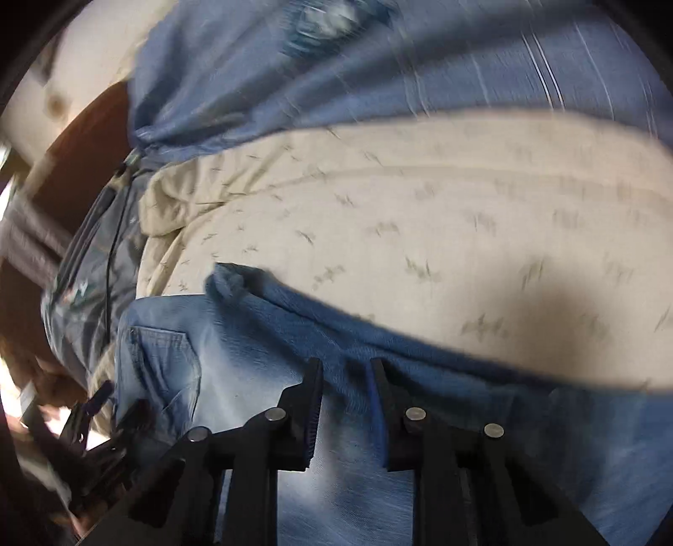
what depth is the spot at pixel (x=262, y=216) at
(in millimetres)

271 mm.

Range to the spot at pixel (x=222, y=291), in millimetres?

171 mm.

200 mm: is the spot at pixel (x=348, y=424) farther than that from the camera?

Nope.

